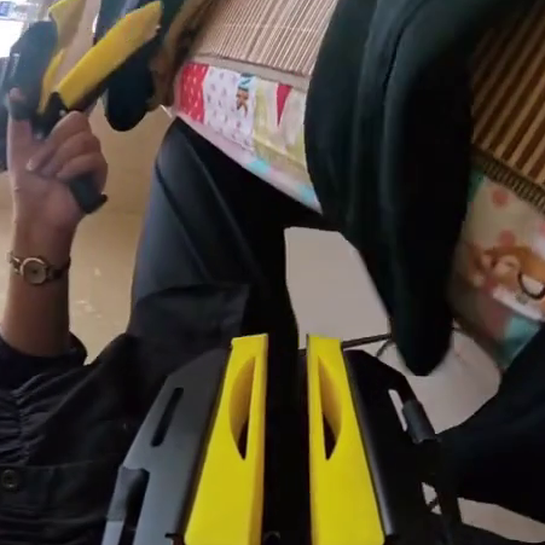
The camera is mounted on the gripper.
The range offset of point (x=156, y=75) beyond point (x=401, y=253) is 303 mm.
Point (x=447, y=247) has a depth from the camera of 156 mm.
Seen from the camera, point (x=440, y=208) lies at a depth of 148 mm.
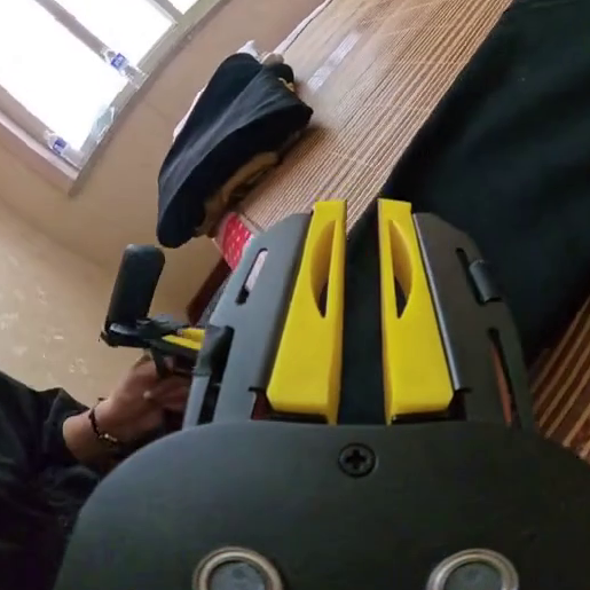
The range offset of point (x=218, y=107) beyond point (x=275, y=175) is 71 mm.
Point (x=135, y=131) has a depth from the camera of 1259 mm.
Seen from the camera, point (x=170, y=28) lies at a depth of 1142 mm.
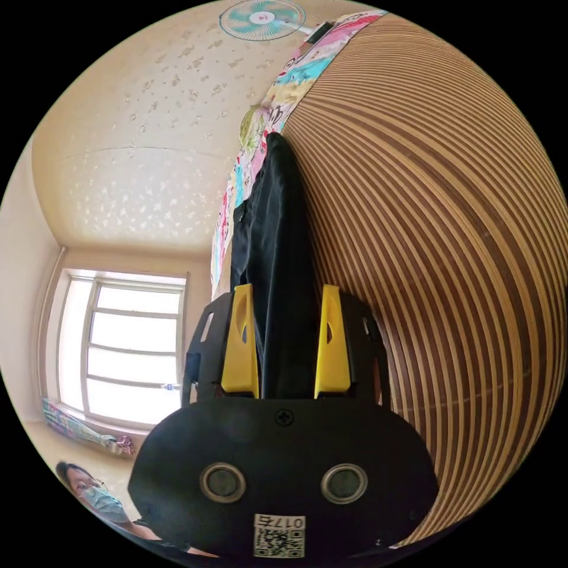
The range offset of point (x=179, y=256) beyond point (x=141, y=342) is 386 mm.
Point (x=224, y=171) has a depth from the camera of 1032 mm.
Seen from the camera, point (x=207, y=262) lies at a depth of 1975 mm.
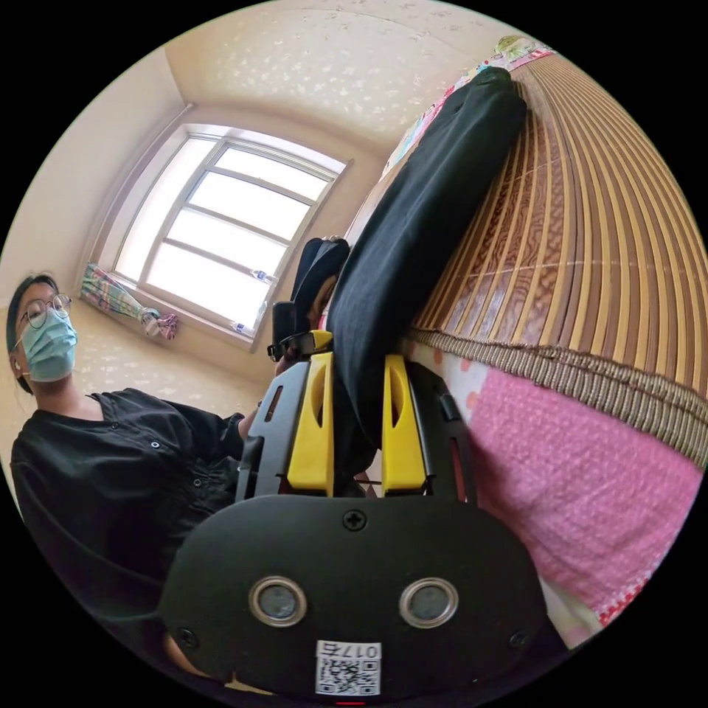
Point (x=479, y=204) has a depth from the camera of 111 mm.
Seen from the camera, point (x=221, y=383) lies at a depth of 1439 mm.
